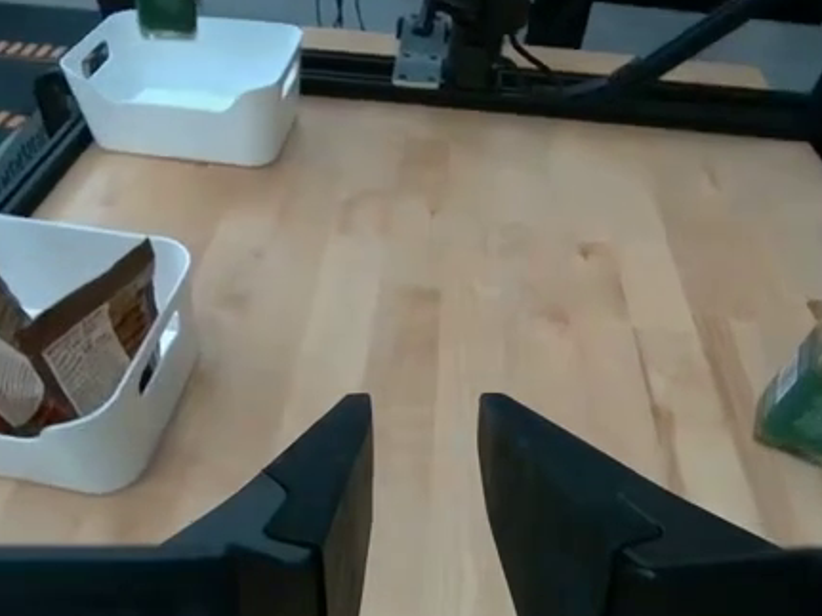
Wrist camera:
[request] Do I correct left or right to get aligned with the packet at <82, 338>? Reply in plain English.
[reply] Horizontally, the packet at <82, 338> is offset from the gripper to the left.
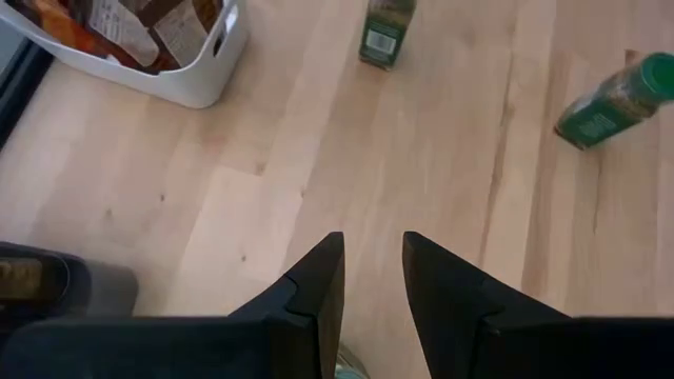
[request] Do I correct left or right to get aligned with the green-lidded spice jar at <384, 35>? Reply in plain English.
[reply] Horizontally, the green-lidded spice jar at <384, 35> is offset from the gripper to the right.
